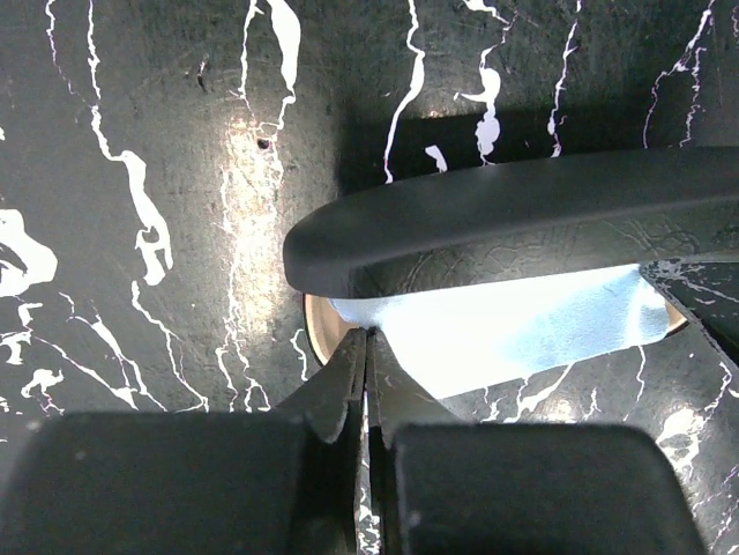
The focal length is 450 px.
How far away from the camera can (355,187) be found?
6.59 inches

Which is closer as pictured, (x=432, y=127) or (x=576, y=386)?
(x=432, y=127)

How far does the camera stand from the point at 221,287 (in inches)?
7.19

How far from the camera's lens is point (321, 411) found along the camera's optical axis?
0.08 m

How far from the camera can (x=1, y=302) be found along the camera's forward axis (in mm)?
181

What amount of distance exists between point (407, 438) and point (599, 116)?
0.17m

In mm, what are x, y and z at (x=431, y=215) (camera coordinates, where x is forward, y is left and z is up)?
(104, -14, 15)

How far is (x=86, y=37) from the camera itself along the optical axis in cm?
14.2

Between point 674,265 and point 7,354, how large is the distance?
0.882ft

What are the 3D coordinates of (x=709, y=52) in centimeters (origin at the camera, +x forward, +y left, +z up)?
(15.2, -11.5, 7.8)

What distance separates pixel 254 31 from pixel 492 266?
0.362 feet

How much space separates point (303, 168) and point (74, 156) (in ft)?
0.27

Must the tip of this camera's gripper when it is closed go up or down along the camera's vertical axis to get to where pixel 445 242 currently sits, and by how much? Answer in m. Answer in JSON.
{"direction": "up", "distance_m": 0.028}

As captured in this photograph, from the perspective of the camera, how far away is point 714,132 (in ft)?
0.54

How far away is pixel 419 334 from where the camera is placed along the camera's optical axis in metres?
0.16

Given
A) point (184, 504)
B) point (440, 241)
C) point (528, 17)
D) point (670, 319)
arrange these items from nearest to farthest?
point (184, 504)
point (440, 241)
point (528, 17)
point (670, 319)

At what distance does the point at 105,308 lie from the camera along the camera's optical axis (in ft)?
0.60

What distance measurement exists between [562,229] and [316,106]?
97 millimetres

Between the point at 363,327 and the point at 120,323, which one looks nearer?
the point at 363,327

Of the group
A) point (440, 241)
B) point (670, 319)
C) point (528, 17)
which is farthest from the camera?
point (670, 319)

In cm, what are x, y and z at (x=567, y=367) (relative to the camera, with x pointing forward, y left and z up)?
(20.8, -9.1, -4.0)

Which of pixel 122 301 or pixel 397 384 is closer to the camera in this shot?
pixel 397 384

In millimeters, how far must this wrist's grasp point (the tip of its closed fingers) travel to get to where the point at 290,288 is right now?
49

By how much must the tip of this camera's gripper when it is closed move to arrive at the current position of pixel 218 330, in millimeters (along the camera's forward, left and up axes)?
(42, 63, -1)

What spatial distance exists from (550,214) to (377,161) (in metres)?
0.08

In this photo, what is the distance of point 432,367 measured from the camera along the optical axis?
0.548 feet

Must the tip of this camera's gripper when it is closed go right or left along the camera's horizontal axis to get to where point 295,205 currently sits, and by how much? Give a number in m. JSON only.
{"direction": "left", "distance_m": 0.027}
